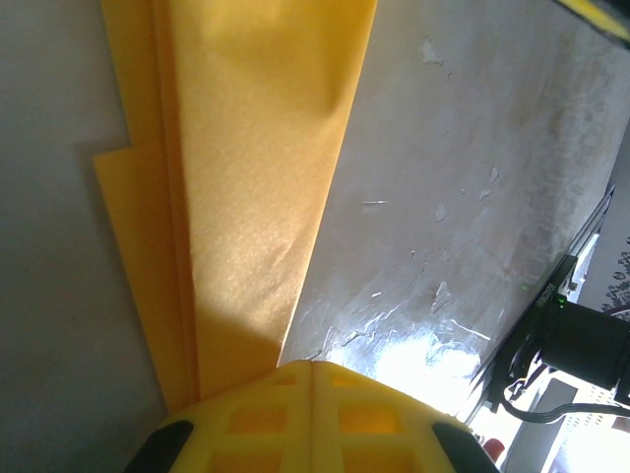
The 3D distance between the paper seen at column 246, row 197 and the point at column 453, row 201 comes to 99 millimetres.
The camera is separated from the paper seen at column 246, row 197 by 65 millimetres.
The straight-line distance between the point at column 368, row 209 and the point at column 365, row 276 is 21 millimetres.
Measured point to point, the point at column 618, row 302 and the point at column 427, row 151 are 651 millimetres apart.
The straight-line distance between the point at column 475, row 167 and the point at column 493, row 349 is 176 millimetres.
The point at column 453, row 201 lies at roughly 141 millimetres from the camera.
